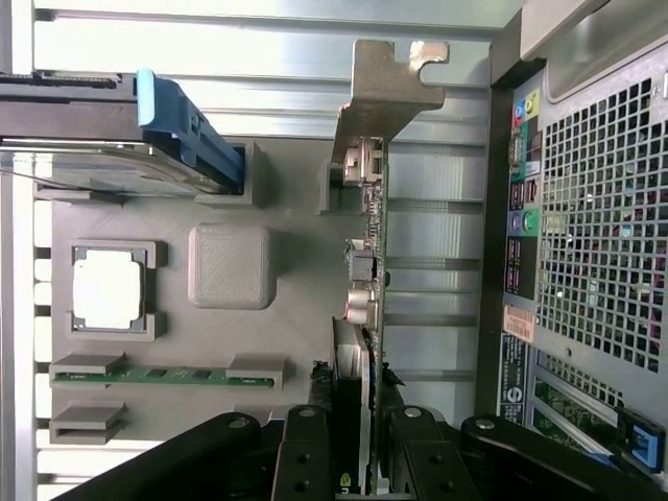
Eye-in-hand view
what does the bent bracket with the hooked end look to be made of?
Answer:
It looks like bare sheet metal.
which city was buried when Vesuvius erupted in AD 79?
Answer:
Pompeii was buried by the eruption, along with nearby Herculaneum.
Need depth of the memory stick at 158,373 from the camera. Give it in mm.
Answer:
266
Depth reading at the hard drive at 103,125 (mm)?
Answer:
125
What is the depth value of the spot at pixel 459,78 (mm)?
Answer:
281
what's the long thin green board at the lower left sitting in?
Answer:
It's sitting in a pair of grey holders, one at each end.
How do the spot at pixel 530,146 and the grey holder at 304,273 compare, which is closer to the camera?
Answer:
spot at pixel 530,146
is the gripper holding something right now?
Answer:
Yes, it is.
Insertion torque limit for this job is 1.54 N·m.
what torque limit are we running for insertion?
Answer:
1.54 N·m
